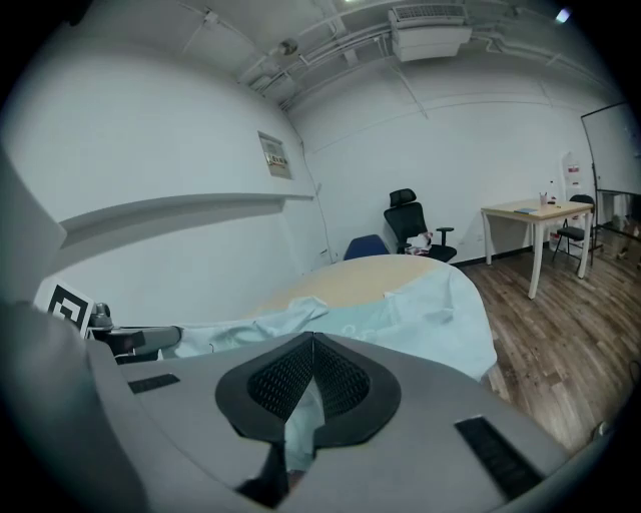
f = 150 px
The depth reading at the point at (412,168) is 1.5 m.
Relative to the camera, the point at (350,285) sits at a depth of 0.7 m.
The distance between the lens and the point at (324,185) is 2.0 m.
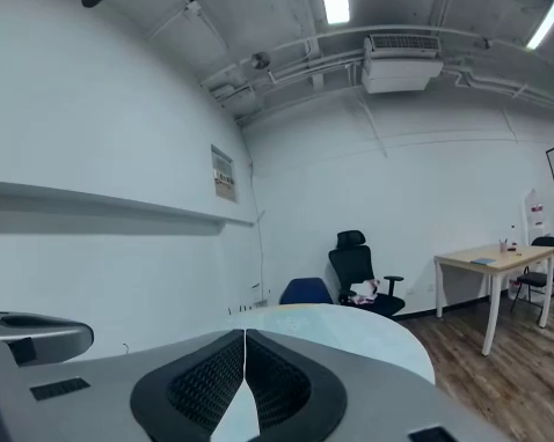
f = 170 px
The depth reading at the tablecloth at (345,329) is 0.6 m.
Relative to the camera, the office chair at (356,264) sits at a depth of 1.8 m.
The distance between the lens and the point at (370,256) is 1.9 m.
